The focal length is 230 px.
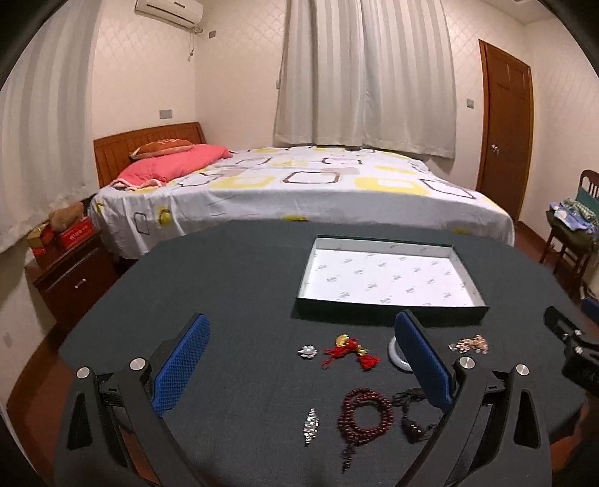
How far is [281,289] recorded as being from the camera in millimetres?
402

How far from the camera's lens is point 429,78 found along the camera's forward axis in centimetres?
134.5

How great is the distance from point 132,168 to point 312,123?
1482mm

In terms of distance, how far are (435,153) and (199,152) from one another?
1.953m

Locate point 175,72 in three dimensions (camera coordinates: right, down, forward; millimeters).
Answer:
(-1182, -1657, 1409)

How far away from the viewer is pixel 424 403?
0.197 metres

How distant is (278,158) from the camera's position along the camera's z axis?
4.525ft

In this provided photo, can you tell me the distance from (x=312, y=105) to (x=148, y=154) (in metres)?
1.384

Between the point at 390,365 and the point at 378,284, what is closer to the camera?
the point at 390,365

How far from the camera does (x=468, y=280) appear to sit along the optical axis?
1.176ft

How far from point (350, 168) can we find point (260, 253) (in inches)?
28.06

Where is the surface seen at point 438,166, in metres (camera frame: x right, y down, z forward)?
(1.287, -0.788, 1.782)

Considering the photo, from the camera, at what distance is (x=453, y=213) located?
0.625 metres

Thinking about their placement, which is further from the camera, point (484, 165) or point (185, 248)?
point (484, 165)

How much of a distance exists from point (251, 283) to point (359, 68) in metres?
1.952

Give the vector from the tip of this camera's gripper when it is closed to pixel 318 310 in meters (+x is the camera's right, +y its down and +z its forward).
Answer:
(0.025, 0.059, 0.215)

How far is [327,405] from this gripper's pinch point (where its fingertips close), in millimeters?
166

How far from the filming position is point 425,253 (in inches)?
18.34

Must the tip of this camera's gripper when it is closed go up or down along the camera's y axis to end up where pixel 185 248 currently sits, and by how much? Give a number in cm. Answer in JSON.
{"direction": "up", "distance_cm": 3.8}

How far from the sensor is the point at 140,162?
1088 millimetres

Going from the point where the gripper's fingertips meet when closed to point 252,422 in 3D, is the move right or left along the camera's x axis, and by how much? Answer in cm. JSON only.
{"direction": "left", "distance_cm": 5.3}

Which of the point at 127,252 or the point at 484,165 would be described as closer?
the point at 127,252

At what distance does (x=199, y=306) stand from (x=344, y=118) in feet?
6.229

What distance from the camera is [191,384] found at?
0.231m

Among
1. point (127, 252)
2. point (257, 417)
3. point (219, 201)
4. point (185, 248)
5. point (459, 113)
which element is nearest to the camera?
point (257, 417)

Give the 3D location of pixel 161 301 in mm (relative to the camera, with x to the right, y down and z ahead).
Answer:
(-265, 97, 365)

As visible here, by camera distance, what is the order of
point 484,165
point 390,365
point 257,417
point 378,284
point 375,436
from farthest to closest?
point 484,165 → point 378,284 → point 390,365 → point 257,417 → point 375,436
